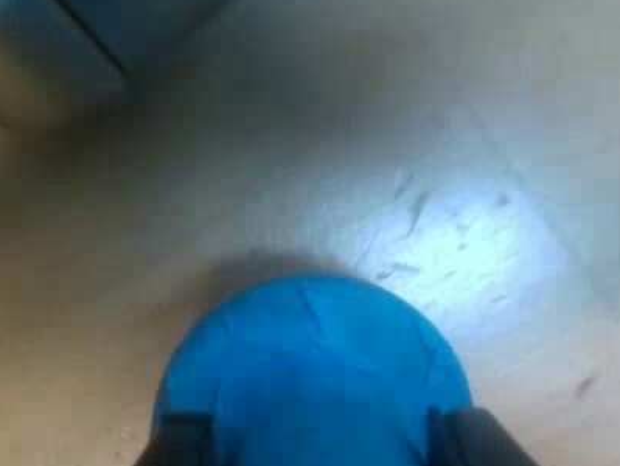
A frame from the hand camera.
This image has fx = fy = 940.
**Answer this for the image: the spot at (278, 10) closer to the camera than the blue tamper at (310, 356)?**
no

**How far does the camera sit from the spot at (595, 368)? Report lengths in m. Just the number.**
0.175

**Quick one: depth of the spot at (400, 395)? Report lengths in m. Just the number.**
0.117

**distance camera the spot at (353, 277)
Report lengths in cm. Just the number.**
17.0

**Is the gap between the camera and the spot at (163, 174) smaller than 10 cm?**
no

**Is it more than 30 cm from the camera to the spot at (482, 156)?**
no

